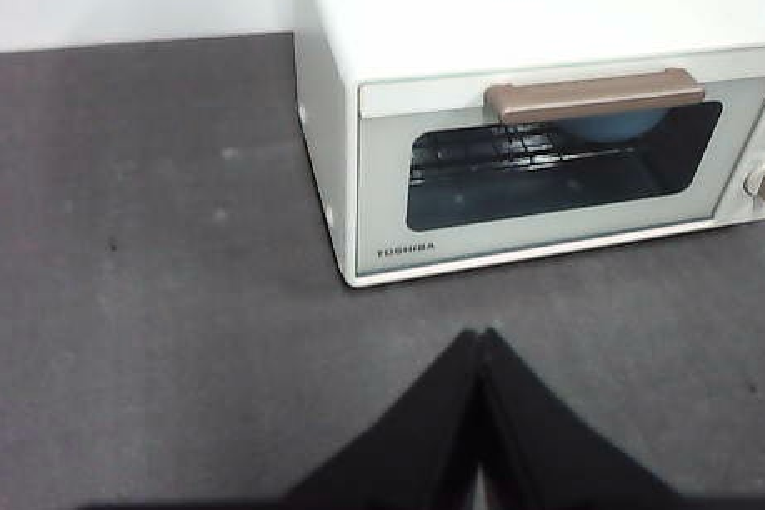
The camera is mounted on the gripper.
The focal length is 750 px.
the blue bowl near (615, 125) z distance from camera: 527 millimeters
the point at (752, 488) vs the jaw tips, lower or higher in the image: Lower
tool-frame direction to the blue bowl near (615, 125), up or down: Down
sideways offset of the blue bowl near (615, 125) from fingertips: 96 millimeters to the right
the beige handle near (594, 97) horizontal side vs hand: Right
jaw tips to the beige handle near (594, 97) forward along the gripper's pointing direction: 320 millimeters
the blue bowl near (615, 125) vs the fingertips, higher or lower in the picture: Higher
